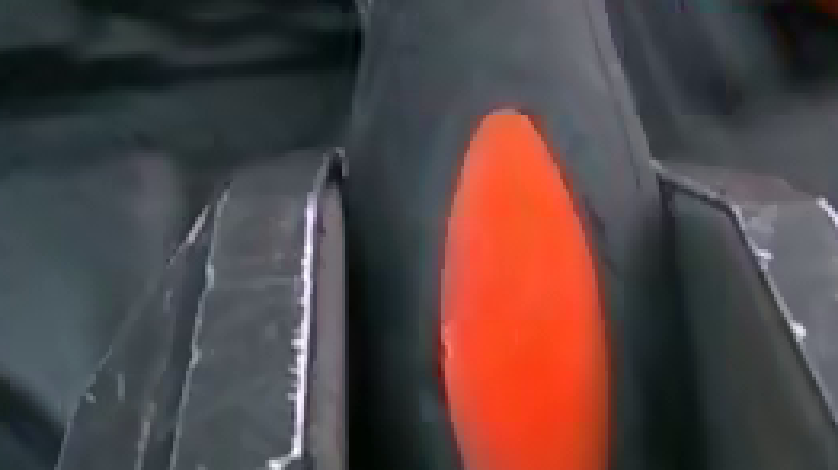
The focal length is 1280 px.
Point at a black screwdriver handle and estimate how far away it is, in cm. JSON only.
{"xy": [500, 167], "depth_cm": 8.2}
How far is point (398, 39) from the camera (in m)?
0.089
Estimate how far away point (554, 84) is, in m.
0.086
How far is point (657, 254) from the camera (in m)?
0.084
